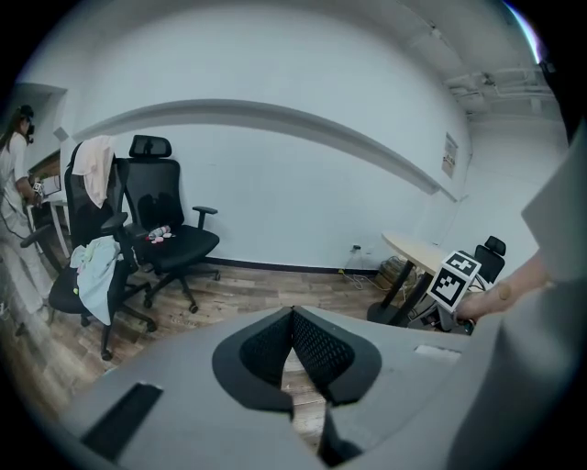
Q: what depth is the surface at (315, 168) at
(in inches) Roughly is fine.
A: 45
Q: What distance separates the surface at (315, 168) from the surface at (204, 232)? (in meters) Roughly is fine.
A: 1.08
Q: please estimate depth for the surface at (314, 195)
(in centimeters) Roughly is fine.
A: 123
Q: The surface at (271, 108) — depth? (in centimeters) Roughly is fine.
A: 82
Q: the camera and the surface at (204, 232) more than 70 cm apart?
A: yes
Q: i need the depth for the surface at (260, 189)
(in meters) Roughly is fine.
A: 1.14
